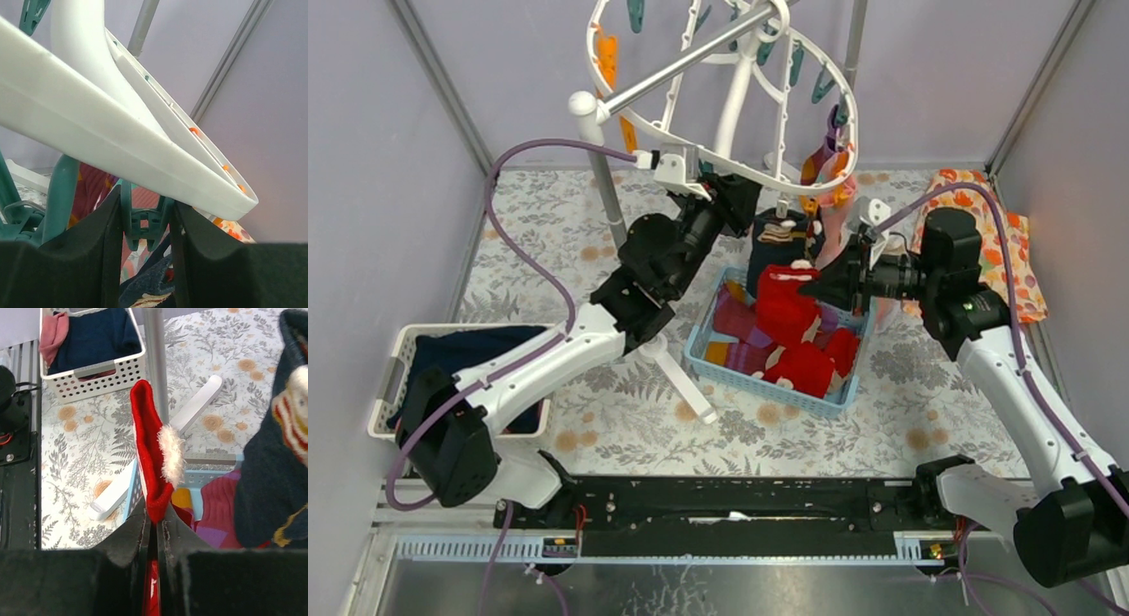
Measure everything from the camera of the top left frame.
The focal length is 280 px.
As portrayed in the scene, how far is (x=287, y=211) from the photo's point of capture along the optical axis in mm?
690

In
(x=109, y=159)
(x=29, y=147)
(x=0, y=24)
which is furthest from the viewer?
(x=29, y=147)

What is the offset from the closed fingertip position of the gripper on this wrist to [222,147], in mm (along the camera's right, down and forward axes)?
(206, -40, 672)

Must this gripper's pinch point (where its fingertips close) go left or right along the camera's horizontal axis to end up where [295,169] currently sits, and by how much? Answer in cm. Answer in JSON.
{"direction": "right", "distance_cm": 34.8}

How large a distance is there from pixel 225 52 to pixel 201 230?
30.06 inches

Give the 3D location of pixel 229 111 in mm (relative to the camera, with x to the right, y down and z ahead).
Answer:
(219, -123, 799)

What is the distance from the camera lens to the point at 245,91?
761 mm

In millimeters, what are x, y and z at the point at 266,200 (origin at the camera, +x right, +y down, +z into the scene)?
(298, 123, 728)

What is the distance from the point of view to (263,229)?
0.737 m

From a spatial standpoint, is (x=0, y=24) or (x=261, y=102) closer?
(x=0, y=24)

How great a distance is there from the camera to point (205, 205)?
0.119 m

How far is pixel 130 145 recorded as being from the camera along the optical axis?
0.257 feet

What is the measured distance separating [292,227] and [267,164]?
0.546 ft

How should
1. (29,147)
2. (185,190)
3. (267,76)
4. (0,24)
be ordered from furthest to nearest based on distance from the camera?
(267,76), (29,147), (185,190), (0,24)

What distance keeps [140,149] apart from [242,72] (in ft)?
2.496

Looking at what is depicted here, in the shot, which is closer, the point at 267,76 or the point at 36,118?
the point at 36,118

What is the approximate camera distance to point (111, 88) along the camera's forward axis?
3.18 inches

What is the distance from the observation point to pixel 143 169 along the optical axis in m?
0.087

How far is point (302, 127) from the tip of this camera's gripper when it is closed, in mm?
626

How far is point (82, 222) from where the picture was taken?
0.095m

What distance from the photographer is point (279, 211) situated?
0.704 meters

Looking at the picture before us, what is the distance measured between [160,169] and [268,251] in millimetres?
58

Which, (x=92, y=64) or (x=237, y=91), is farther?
(x=237, y=91)

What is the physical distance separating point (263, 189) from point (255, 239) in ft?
0.465

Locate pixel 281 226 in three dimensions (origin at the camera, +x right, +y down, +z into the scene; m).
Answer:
(0.326, 0.186, 0.702)

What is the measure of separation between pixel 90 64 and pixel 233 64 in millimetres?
776

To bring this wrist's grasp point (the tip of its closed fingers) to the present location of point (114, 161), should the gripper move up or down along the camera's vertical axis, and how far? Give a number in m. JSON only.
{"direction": "up", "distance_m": 0.018}
